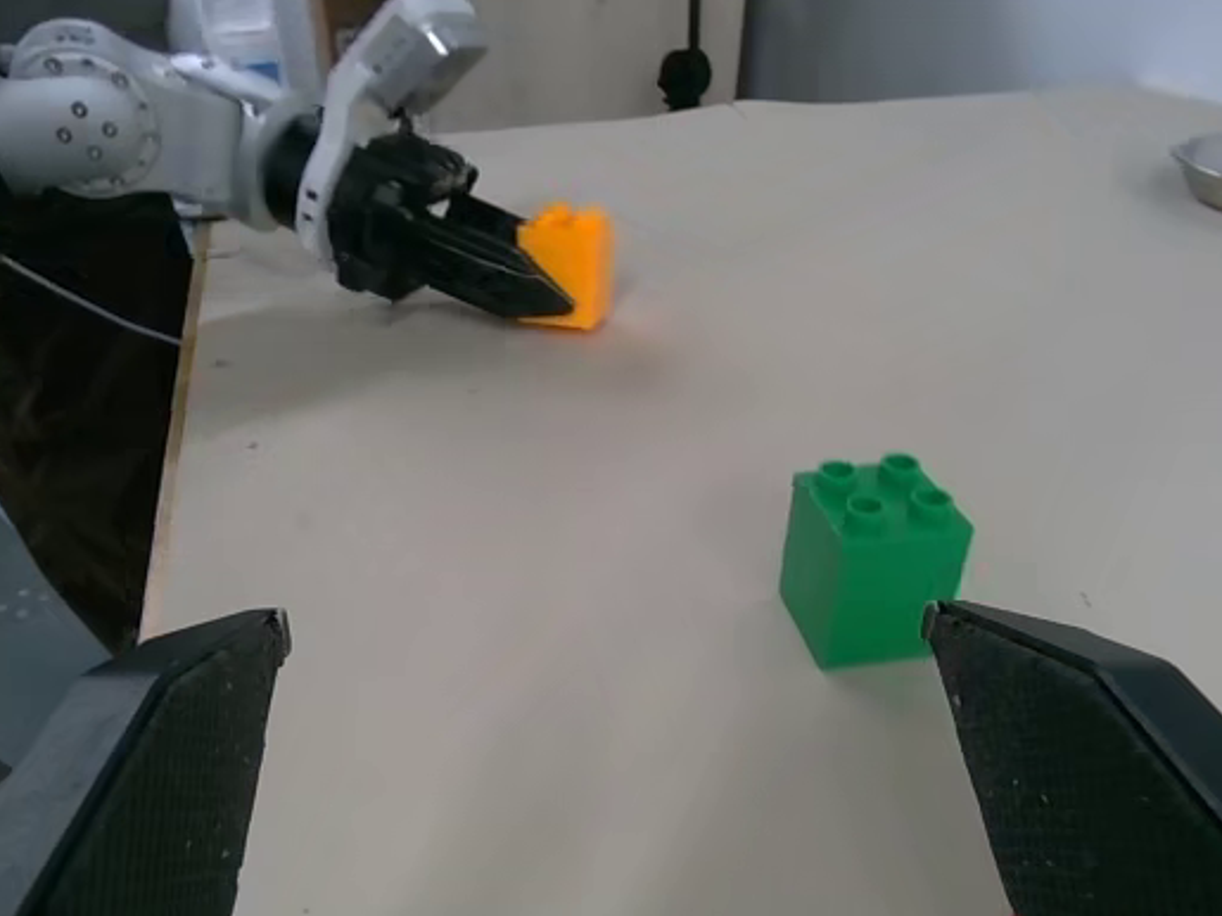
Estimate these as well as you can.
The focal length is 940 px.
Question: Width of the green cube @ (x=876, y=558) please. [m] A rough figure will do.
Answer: Roughly 0.05 m.

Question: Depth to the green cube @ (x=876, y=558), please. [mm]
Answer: It's about 215 mm away.

